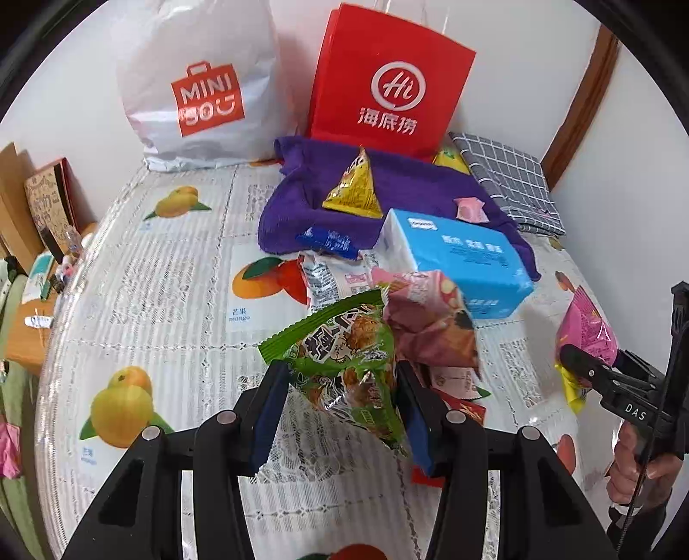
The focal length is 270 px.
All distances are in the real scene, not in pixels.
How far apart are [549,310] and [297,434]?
369mm

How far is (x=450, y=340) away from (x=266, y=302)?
141 mm

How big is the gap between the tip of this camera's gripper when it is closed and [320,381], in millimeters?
23

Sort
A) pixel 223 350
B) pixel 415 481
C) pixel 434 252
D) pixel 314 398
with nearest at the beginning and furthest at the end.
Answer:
pixel 314 398 < pixel 415 481 < pixel 223 350 < pixel 434 252

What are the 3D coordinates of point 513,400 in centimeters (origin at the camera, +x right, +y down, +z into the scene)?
(16.4, 9.5, 19.7)

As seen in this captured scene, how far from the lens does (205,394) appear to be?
6.11 inches

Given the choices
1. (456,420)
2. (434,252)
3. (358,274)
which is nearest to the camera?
(456,420)

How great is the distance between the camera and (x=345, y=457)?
0.488ft

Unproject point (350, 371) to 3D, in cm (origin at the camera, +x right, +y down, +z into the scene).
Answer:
(0.4, 2.6, 9.3)

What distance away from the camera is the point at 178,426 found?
0.136m

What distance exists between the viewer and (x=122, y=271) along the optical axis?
0.192m

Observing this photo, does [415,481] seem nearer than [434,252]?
Yes

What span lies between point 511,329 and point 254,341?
0.266m

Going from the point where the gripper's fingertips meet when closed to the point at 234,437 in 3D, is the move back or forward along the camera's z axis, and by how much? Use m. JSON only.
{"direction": "back", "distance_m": 0.065}

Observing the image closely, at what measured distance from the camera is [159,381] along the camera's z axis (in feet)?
0.491

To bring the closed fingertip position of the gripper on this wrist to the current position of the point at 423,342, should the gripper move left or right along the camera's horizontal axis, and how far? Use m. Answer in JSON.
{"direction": "right", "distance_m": 0.051}

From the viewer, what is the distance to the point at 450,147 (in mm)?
448

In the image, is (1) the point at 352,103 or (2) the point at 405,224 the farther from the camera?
(1) the point at 352,103

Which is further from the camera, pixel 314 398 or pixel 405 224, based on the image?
pixel 405 224

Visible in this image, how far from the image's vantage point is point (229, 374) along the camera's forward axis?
6.60 inches

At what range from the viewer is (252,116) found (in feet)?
0.892

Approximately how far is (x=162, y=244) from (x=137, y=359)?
124 millimetres

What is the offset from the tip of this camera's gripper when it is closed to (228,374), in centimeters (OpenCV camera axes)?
(-7.6, 1.7, 3.7)

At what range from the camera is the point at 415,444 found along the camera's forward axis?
7.3 centimetres

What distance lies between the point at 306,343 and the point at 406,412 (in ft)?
0.179

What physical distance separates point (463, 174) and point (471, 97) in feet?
0.683

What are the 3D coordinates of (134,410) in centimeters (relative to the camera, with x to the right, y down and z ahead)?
(-14.2, 7.7, 13.1)
